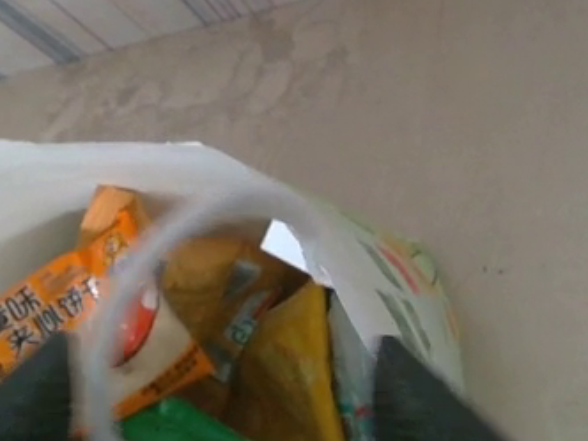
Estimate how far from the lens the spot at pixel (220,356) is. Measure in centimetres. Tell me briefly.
37.1 cm, roughly.
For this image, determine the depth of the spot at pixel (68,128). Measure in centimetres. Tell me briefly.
Somewhere near 53.5 cm.
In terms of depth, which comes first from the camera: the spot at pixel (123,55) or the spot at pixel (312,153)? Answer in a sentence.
The closer one is the spot at pixel (312,153).
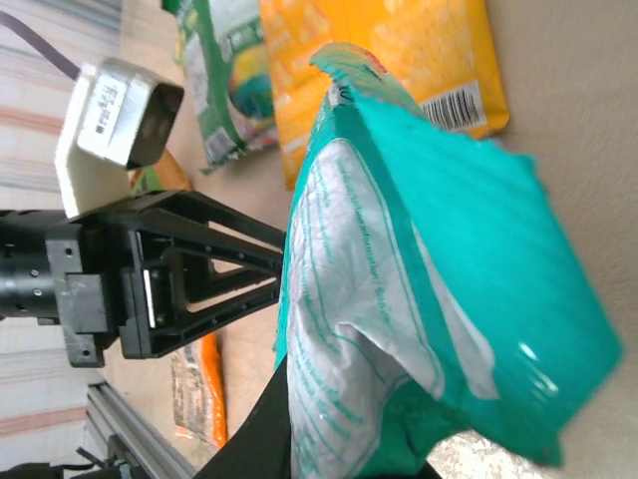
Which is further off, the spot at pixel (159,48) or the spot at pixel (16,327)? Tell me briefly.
Looks like the spot at pixel (16,327).
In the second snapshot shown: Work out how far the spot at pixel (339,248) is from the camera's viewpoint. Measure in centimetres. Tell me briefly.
Roughly 7.6 cm.
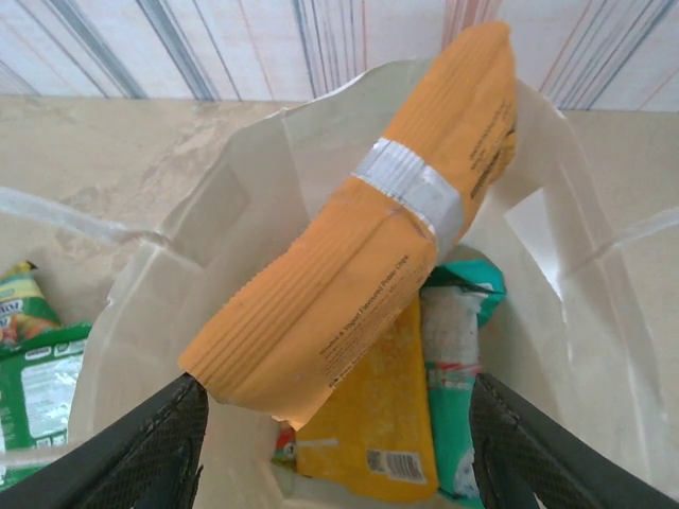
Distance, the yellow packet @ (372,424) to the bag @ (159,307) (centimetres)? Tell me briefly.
~17.0 cm
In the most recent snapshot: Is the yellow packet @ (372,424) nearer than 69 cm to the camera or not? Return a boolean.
true
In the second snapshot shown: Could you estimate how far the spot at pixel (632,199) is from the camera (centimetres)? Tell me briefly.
12.2 cm or so.
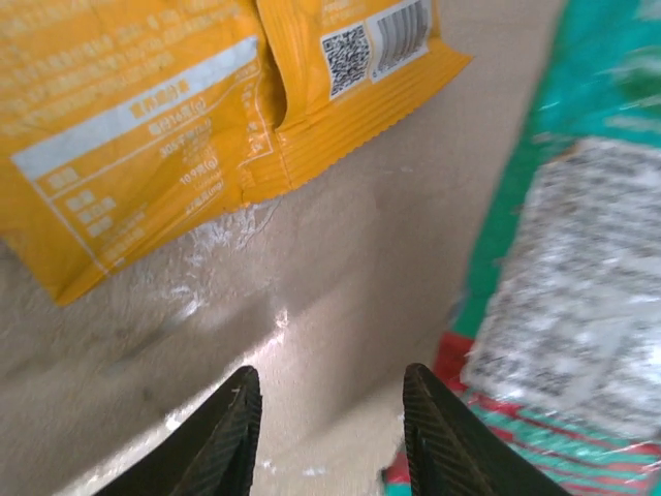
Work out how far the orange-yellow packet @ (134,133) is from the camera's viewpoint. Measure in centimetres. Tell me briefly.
Looks like 6.6 cm.
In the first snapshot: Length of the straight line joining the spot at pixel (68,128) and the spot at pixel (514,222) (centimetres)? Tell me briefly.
About 33.5 cm apart.
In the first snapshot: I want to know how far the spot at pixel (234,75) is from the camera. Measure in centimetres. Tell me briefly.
Maybe 49.1 cm.
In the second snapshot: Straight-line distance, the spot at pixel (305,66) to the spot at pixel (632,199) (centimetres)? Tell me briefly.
Estimated: 16.1 cm.
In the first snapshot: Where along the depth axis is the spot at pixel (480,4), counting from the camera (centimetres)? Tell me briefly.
Around 43.9 cm.
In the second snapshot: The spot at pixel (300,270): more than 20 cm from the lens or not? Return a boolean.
false
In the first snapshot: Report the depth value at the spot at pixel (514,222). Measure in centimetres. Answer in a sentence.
Its depth is about 40.4 cm.
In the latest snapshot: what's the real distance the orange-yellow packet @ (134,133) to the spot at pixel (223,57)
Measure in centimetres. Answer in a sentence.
I'd say 2.2 cm.
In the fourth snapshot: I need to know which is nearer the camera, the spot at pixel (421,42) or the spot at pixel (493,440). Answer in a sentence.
The spot at pixel (493,440) is nearer the lens.
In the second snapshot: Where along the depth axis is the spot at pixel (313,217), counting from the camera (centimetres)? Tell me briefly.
Maybe 8.2 cm.
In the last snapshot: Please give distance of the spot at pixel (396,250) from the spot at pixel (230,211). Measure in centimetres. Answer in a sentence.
My estimate is 6.3 cm.
